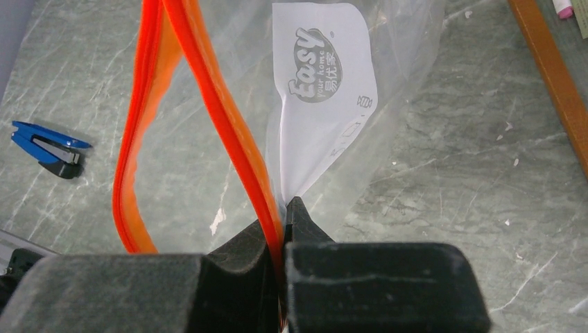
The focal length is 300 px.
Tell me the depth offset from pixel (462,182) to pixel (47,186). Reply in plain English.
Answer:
Close to 16.2 centimetres.
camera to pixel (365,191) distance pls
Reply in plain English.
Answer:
36.5 centimetres, roughly.
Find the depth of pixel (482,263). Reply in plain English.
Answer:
32.2 centimetres or so.
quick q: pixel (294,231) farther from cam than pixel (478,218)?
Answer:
no
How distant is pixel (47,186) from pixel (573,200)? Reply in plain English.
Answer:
My estimate is 73.4 centimetres.
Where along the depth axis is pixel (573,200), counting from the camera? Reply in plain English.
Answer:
30.9 centimetres or so.
